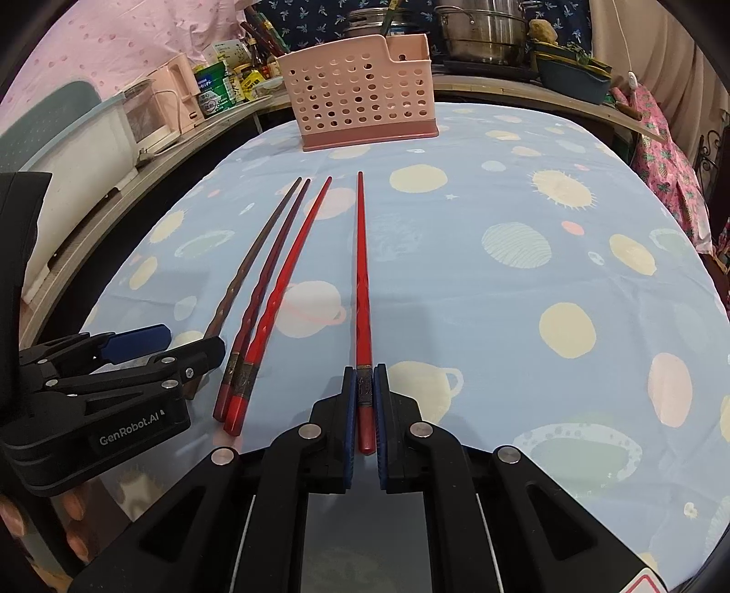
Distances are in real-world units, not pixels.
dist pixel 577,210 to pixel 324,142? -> Looks like 31.1 cm.
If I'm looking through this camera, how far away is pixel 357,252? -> Close to 18.5 cm.
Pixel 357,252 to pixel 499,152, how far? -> I'd say 21.4 cm.
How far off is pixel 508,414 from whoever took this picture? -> Roughly 10.5 cm from the viewpoint.
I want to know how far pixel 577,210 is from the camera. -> That's 17.6 cm.
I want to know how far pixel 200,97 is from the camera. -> The camera is 59.5 cm from pixel 200,97.
